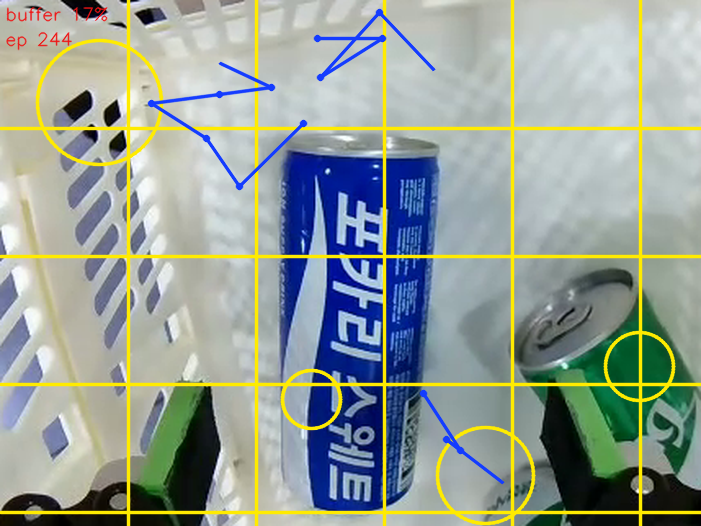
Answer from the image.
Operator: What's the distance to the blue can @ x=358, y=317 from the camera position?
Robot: 182 mm
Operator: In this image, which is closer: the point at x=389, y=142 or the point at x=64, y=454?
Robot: the point at x=64, y=454
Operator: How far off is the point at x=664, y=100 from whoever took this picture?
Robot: 193 mm
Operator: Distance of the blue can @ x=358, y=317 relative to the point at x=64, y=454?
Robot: 97 mm
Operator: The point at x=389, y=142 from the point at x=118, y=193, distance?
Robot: 93 mm
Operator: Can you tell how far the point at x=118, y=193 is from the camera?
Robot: 191 mm
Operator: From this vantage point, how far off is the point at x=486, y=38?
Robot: 197 mm
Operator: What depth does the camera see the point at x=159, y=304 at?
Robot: 212 mm
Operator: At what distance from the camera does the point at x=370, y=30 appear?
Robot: 202 mm
